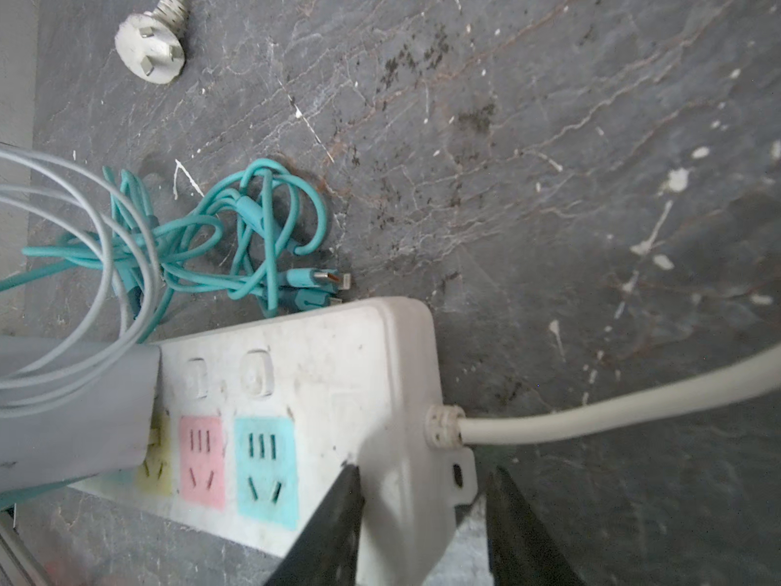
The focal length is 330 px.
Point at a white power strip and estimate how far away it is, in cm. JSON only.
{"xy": [285, 397], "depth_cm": 11.2}
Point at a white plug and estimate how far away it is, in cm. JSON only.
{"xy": [148, 35], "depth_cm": 19.6}
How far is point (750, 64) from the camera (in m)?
0.080
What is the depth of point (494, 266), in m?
0.110
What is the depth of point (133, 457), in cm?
14.8
